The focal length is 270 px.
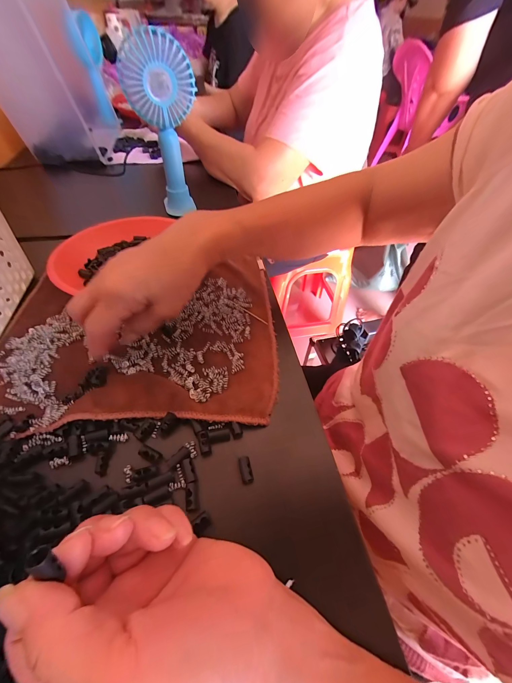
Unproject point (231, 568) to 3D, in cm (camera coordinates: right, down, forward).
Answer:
(-1.3, 12.0, 14.4)

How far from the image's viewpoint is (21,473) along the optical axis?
0.217 metres

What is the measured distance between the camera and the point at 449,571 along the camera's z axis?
6.41 inches

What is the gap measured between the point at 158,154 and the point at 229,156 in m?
0.239

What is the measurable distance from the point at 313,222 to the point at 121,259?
196 millimetres

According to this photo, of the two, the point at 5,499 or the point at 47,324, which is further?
the point at 47,324

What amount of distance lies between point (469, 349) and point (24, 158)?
1008 mm

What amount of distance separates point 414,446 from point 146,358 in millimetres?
252

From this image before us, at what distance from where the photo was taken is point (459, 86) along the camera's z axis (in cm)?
75.6

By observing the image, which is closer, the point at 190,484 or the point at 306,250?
the point at 190,484

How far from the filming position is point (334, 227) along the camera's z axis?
1.007 feet

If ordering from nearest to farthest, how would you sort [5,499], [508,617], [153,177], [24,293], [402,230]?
[508,617] < [5,499] < [402,230] < [24,293] < [153,177]

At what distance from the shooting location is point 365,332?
33.33 inches

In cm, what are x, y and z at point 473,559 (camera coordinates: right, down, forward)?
(12.2, 12.2, 15.2)

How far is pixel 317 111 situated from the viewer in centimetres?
53.9

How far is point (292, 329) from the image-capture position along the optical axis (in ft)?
3.739

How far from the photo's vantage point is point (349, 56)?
1.729ft

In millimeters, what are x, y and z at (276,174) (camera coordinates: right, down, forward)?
(41, -342, 555)

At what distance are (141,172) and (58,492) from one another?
0.744m

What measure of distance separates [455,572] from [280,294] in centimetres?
97.3

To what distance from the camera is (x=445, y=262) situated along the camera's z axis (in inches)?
8.30

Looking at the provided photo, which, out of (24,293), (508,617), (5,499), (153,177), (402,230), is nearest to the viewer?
(508,617)
